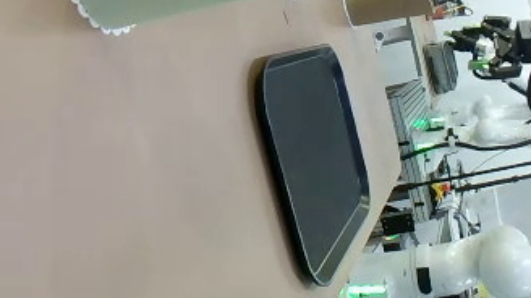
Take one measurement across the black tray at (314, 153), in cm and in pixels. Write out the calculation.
Actual size ≈ 27.7 cm
Edges: (290, 53), (340, 261)
Apparent size = √((340 - 290)² + (261 - 53)²) = 214 px
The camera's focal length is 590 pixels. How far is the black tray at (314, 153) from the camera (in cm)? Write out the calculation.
Distance from the camera = focal length × actual size / apparent size = 590 × 27.7 / 214 = 76.4 cm
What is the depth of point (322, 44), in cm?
92.7
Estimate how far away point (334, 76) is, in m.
0.951
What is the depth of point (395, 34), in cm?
285.4
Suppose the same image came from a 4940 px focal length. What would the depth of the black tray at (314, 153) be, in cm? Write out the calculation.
Distance from the camera = focal length × actual size / apparent size = 4940 × 27.7 / 214 = 639.4 cm
